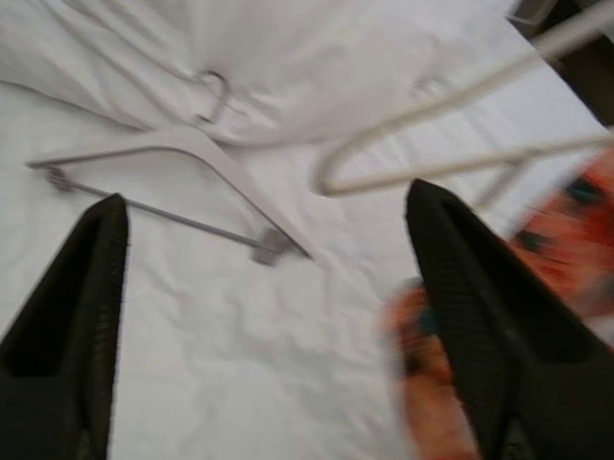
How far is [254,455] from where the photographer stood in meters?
0.579

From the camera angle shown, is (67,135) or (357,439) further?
(67,135)

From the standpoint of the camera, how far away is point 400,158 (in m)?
0.891

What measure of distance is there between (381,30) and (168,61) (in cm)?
32.0

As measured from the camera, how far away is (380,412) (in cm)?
62.4

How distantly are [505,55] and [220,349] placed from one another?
795 millimetres

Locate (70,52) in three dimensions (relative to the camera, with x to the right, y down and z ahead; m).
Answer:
(-0.374, -0.283, 0.826)

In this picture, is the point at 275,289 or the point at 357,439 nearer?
the point at 357,439

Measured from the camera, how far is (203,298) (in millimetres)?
704

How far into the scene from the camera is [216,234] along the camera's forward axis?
770 mm

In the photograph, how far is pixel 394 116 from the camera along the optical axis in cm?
92.4

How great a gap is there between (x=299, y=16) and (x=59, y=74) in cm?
39.1

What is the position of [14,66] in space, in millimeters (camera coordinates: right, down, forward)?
(-492, -277, 863)

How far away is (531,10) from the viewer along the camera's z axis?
4.889 feet

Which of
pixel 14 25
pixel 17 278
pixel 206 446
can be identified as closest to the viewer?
pixel 206 446

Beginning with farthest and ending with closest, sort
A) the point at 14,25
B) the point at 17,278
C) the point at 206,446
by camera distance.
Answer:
the point at 14,25 > the point at 17,278 > the point at 206,446

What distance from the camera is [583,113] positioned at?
992mm

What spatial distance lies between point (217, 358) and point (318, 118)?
41.1 cm

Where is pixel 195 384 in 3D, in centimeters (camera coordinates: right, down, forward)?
(-12.9, 17.9, 62.7)

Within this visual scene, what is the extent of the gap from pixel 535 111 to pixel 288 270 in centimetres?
52.7

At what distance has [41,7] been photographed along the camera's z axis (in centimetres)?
81.8

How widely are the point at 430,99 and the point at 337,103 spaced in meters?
0.204

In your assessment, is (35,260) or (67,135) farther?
(67,135)
